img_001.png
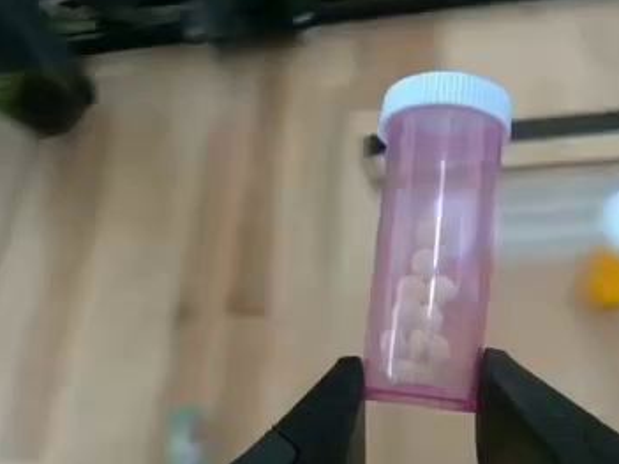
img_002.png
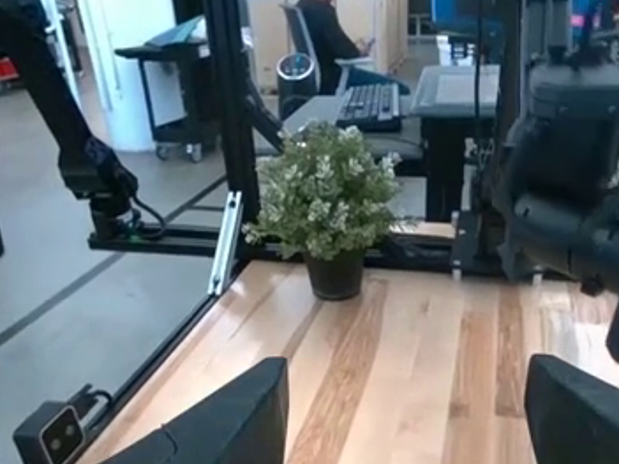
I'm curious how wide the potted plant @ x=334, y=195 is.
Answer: approx. 164 millimeters
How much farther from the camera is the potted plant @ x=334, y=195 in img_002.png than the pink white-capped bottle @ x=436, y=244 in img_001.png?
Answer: 534 millimeters
